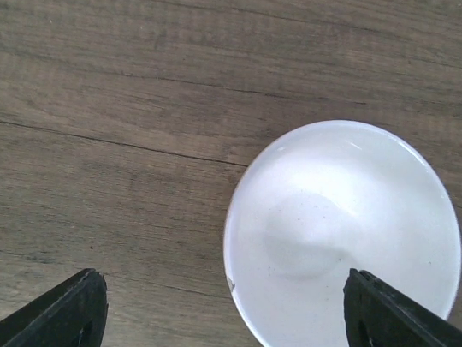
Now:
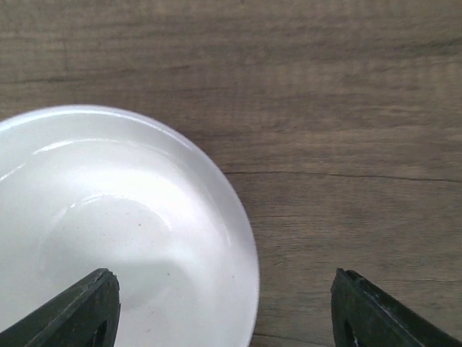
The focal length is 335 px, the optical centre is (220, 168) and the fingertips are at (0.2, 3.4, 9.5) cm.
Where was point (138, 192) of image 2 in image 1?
[329, 191]
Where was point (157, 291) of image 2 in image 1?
[330, 271]
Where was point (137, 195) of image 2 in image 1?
[327, 193]
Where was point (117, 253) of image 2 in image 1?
[307, 237]
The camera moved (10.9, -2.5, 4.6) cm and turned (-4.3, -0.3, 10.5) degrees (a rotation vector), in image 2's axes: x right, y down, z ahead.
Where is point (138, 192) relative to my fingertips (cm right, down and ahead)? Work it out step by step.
Same point in image 1: (329, 191)
Lens distortion: small
Without the rotation = (329, 191) rotated by (4.3, 0.3, -10.5) degrees = (331, 146)
Parallax in x = 331 - 138 = 193 px
Pixels from centre = 331 - 220 = 111 px
Depth = (focal length · move right - pixels from centre · move ahead) / parallax = (335 · 10.9 - 111 · 4.6) / 193 = (3651.5 - 510.6) / 193 = 3140.9 / 193 = 16.3 cm
Right of the camera = (x - centre x) · depth / focal length = (138 - 220) · 16.3 / 335 = -4.0 cm
Down from the camera = (y - centre y) · depth / focal length = (192 - 168) · 16.3 / 335 = 1.2 cm
Offset = (right, down, depth) - fingertips = (-4.0, 1.2, 16.3) - (0.2, 3.4, 9.5) = (-4.2, -2.2, 6.8) cm
Between the fingers? no
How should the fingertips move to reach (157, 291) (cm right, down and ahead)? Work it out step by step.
Same point in image 1: (330, 271)
Lens distortion: small
Without the rotation = (330, 271) rotated by (4.3, 0.3, -10.5) degrees = (344, 223)
Parallax in x = 344 - 157 = 187 px
Pixels from centre = 344 - 220 = 124 px
Depth = (focal length · move right - pixels from centre · move ahead) / parallax = (335 · 10.9 - 124 · 4.6) / 187 = (3651.5 - 570.4) / 187 = 3081.1 / 187 = 16.5 cm
Right of the camera = (x - centre x) · depth / focal length = (157 - 220) · 16.5 / 335 = -3.1 cm
Down from the camera = (y - centre y) · depth / focal length = (291 - 168) · 16.5 / 335 = 6.1 cm
Offset = (right, down, depth) - fingertips = (-3.1, 6.1, 16.5) - (0.2, 3.4, 9.5) = (-3.3, 2.7, 7.0) cm
Between the fingers? no
